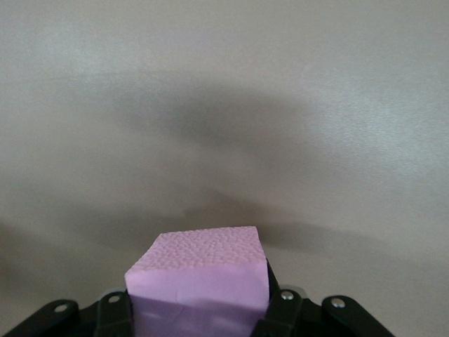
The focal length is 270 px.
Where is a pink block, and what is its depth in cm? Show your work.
Position in the image: (198, 284)
Edges: (127, 287), (267, 280)
Size in pixels = sqrt((267 - 127)^2 + (287 - 280)^2) = 140 px
Real size: about 6.0 cm
Depth = focal length * real size / size in pixels = 270 * 6.0 / 140 = 11.6 cm
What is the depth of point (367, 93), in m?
0.174
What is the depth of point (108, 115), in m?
0.222
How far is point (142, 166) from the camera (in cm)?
22.2
